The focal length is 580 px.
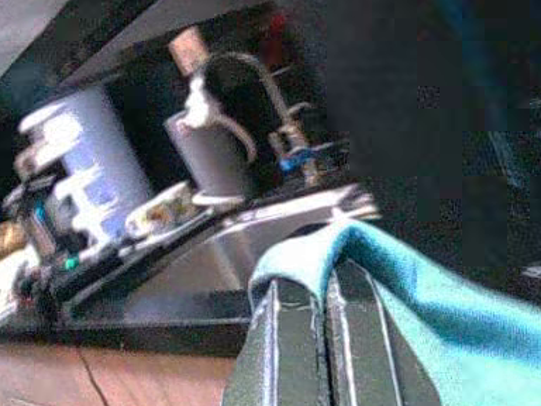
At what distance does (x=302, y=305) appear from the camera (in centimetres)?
9.0

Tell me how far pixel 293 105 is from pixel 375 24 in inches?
30.23

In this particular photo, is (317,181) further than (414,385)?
Yes

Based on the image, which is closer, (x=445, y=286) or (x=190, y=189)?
(x=445, y=286)

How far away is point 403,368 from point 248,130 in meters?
1.075

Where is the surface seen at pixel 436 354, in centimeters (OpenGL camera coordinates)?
(3.0, -2.7, -10.6)

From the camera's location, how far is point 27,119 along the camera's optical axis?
1307 mm

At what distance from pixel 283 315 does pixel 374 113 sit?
0.256 meters

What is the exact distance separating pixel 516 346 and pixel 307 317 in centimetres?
4.8

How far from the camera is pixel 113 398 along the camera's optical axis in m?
0.920

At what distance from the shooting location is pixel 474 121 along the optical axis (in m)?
0.291

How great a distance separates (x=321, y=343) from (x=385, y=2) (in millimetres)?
247

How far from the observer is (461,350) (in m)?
0.111

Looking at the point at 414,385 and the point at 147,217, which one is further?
the point at 147,217

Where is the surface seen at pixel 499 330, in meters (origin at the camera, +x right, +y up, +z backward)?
(0.043, -0.024, -0.111)

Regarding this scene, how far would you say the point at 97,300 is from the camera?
0.932 metres

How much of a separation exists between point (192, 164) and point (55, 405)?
556 millimetres

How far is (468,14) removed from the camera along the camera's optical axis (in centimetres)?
27.0

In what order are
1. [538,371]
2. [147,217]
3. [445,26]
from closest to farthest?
[538,371], [445,26], [147,217]

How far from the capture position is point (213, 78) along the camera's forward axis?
104.4 centimetres

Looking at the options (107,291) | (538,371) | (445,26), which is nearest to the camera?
(538,371)

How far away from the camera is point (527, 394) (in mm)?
104

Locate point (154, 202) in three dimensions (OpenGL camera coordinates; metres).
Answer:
(-0.262, 0.003, -1.284)
